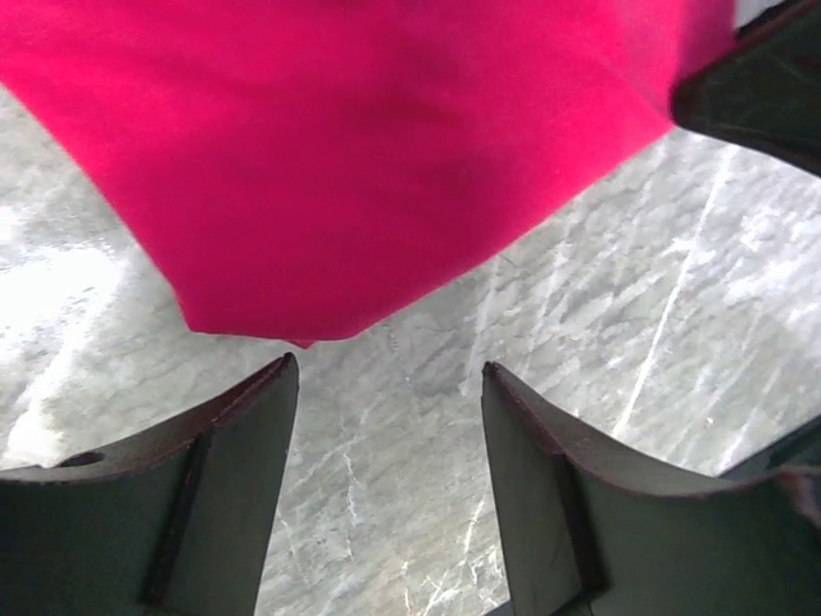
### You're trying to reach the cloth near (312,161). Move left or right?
Left

